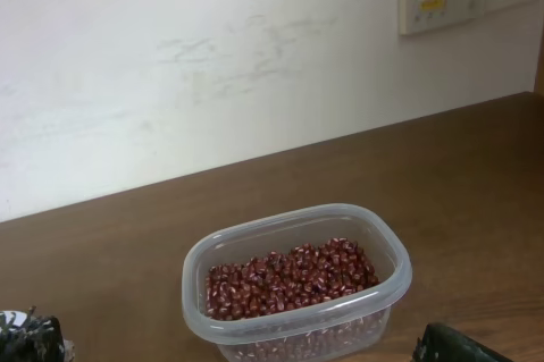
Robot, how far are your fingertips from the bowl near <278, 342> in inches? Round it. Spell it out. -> six inches
